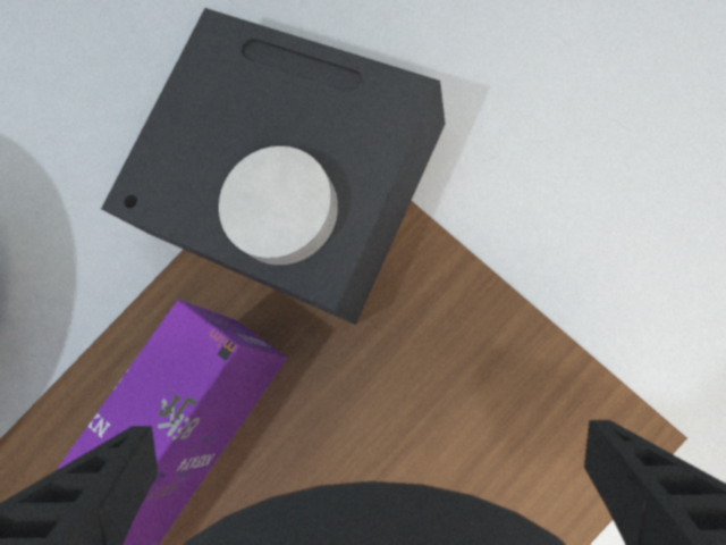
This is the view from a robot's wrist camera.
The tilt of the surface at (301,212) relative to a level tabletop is 0°.
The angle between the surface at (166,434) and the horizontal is 1°.
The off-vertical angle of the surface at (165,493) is 0°.
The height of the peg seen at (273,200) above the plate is 1.5 centimetres.
